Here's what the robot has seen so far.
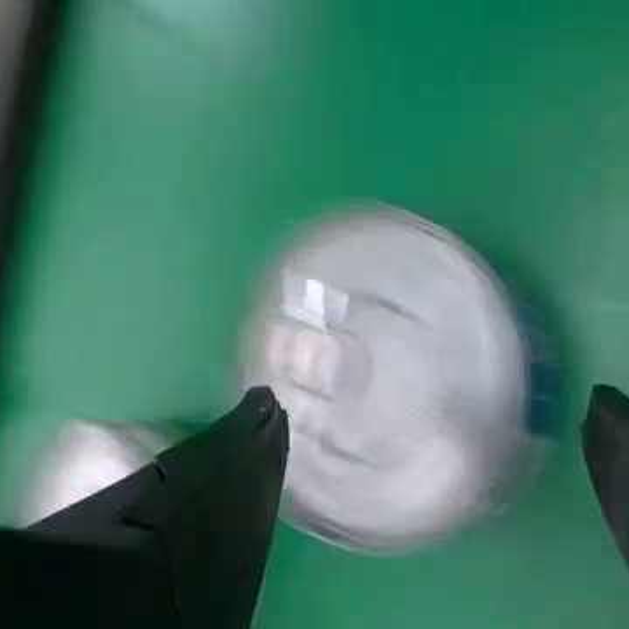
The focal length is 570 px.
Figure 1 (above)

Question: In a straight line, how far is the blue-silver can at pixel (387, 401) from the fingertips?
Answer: ~40 mm

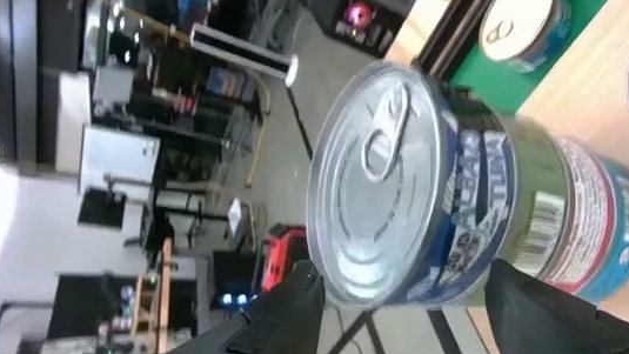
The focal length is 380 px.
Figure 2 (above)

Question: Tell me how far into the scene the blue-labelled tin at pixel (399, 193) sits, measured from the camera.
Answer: ~118 mm

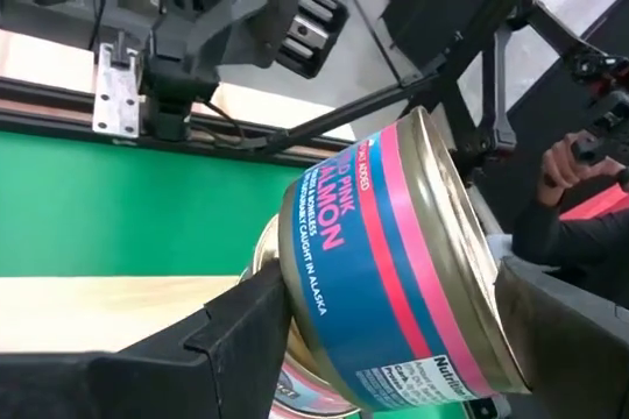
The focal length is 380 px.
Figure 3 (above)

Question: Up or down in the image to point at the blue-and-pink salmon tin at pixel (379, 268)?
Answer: up

